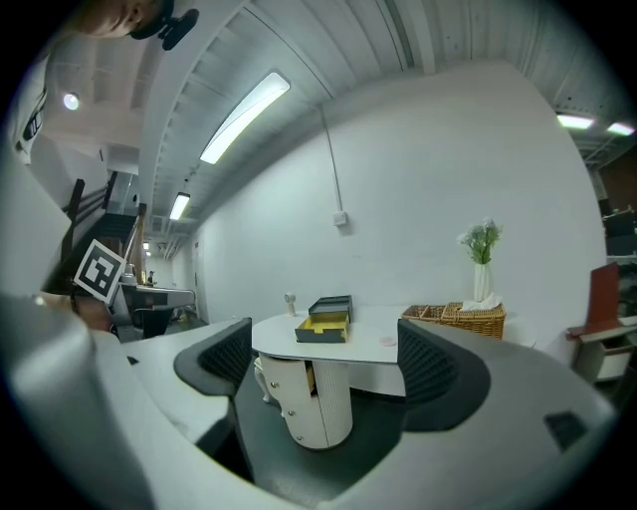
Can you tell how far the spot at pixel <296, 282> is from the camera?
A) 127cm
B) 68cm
A
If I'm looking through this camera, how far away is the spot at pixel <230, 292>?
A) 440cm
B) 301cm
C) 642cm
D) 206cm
D
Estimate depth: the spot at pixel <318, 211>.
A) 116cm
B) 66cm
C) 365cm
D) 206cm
A
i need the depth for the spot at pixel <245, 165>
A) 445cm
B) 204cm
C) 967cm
B
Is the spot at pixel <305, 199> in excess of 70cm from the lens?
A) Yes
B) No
A
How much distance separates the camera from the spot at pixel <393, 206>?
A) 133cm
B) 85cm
B
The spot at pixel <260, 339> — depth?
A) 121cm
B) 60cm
B
